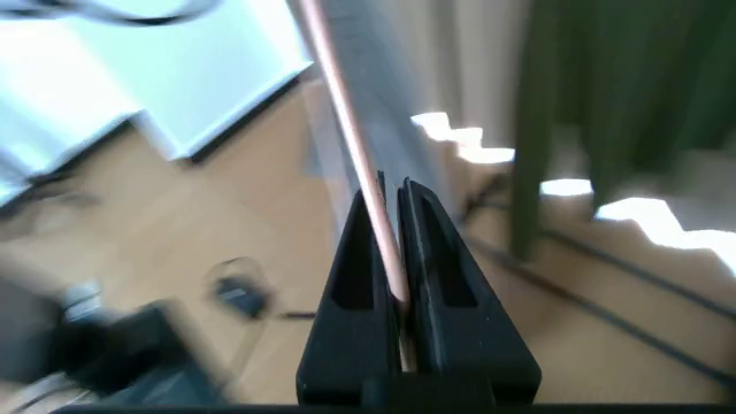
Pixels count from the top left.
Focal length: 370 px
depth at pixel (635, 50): 0.51 metres
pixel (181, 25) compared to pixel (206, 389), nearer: pixel (206, 389)
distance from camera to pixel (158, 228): 1.72 metres
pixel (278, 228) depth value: 1.47 metres
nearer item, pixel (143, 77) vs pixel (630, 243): pixel (630, 243)
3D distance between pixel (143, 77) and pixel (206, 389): 1.76 metres
